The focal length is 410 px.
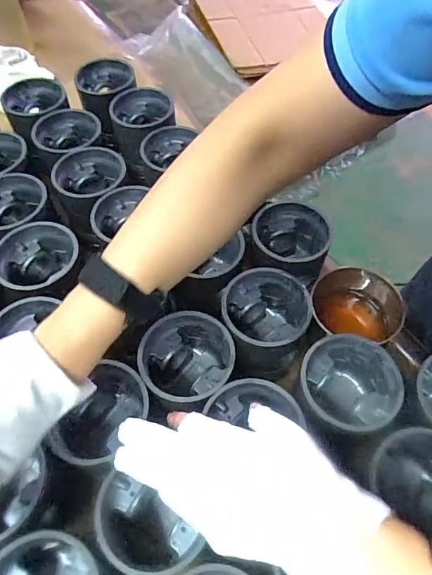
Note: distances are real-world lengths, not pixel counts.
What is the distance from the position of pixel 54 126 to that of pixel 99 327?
1.409 feet

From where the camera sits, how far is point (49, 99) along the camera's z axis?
0.652 meters

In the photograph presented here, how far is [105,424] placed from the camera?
42.4 centimetres

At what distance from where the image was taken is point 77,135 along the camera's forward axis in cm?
61.2

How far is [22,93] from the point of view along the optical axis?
63.6 cm

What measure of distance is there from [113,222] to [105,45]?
73.6 centimetres

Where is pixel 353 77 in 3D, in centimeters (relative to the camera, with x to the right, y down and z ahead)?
(8.0, -12.2, 23.8)

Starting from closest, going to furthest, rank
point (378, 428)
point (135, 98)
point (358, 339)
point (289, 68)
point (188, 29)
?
1. point (289, 68)
2. point (378, 428)
3. point (358, 339)
4. point (135, 98)
5. point (188, 29)

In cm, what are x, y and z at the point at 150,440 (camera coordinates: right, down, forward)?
(-5.3, 12.4, 33.2)

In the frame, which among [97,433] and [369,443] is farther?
[97,433]

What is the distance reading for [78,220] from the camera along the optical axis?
1.845ft

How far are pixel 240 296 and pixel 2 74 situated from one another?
0.710 metres

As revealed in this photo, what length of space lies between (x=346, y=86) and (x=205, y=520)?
1.002ft

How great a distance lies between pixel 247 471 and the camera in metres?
0.296

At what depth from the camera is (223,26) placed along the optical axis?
99.46 inches

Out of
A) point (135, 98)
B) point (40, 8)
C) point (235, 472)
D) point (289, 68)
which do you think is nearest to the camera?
point (289, 68)

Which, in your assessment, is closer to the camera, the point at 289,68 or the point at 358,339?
the point at 289,68

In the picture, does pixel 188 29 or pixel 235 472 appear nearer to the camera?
pixel 235 472

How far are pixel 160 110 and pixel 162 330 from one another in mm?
391

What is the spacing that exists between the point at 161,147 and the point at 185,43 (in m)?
2.163

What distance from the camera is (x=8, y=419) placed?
0.264 metres

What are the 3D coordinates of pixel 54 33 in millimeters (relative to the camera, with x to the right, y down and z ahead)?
(-375, -590, 951)

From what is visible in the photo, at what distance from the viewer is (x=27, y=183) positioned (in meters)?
0.518
